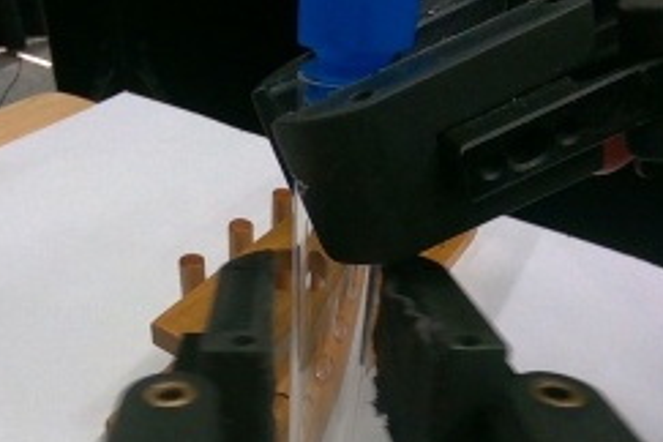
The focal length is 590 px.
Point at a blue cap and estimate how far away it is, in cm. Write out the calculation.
Pixel: (358, 6)
Endpoints: (298, 20), (416, 20)
Span in the image = 416 − 298 = 118 px
Physical span ≈ 1.3 cm
Depth = focal length × physical span ÷ span in the image = 590 × 1.3 ÷ 118 = 6.5 cm
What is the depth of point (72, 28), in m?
1.341
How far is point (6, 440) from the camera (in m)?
0.240
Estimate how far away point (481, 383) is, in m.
0.070
